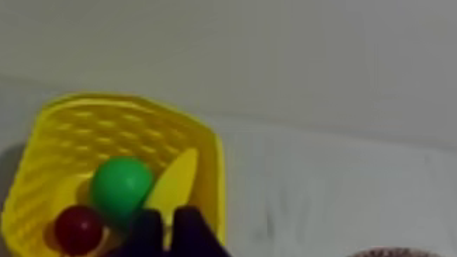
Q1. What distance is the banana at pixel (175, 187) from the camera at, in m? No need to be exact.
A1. Around 0.54 metres

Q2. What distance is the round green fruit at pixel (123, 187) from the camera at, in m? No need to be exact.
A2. Around 0.56 metres

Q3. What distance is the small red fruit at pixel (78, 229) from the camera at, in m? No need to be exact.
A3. Around 0.52 metres

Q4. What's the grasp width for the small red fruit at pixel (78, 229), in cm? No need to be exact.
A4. Around 5 centimetres

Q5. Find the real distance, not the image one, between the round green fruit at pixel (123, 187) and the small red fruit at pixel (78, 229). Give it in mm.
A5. Around 67 millimetres

